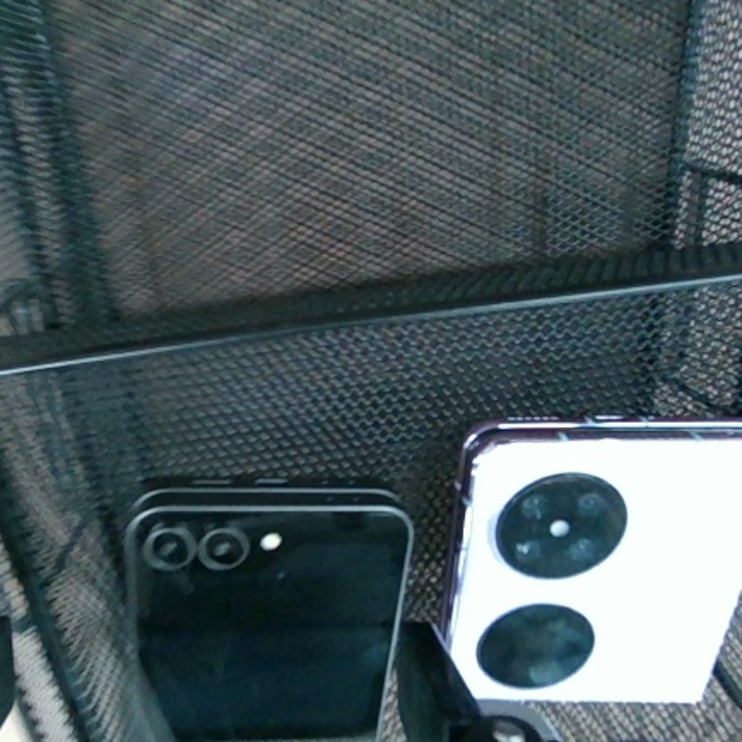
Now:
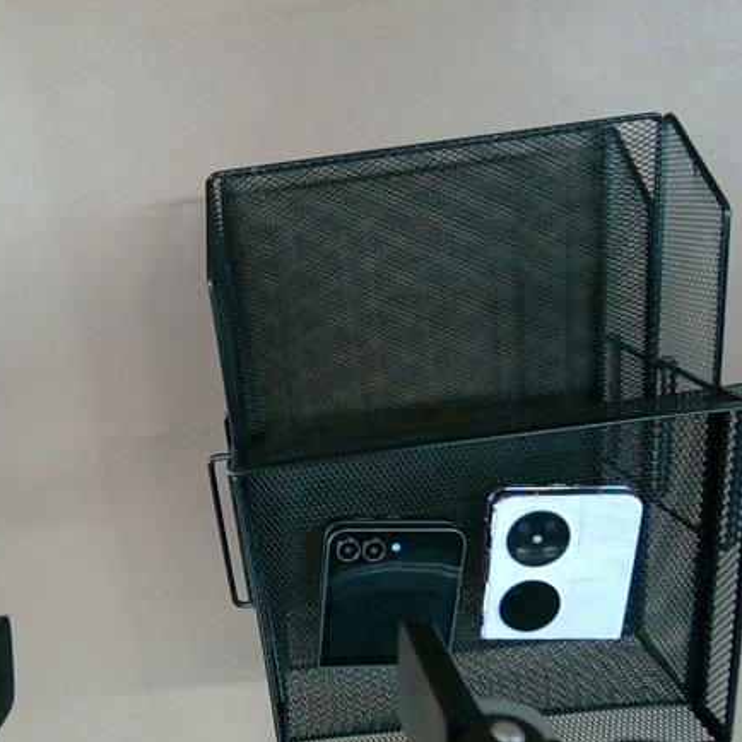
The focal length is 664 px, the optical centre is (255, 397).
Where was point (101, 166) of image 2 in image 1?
out of view
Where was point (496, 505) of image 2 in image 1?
[479, 458]
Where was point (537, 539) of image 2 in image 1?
[559, 528]
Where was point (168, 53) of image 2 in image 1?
out of view
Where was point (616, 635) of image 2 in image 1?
[696, 695]
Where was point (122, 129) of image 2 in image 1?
out of view
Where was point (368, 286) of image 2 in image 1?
[275, 61]
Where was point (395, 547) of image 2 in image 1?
[269, 543]
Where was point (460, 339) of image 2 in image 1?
[436, 162]
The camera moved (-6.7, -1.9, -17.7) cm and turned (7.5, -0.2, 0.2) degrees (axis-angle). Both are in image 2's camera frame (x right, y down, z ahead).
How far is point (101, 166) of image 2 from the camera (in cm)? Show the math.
In image 1: out of view, so can't triangulate
Depth by eye ≈ 41.8 cm
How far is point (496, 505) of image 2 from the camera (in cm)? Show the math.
In image 1: (479, 458)
Lens distortion: small
With the camera's turn undone = (479, 458) rotated by (-7.5, 0.2, -0.2) degrees = (487, 547)
Parallax in y = 547 - 505 = 42 px
Pixels from centre = 547 - 397 = 150 px
Depth = (focal length * move down - pixels from centre * move ahead) / parallax = (664 * (-1.9) - 150 * (-17.7)) / 42 = (-1261.6 - (-2655)) / 42 = 1393.4 / 42 = 33.2 cm
